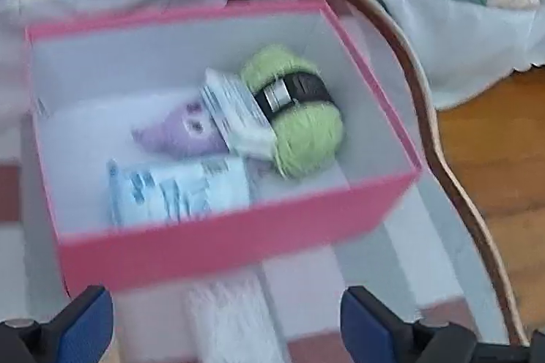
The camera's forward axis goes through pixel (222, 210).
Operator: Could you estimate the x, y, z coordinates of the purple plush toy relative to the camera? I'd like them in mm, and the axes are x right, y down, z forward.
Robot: (-28, -33, 487)
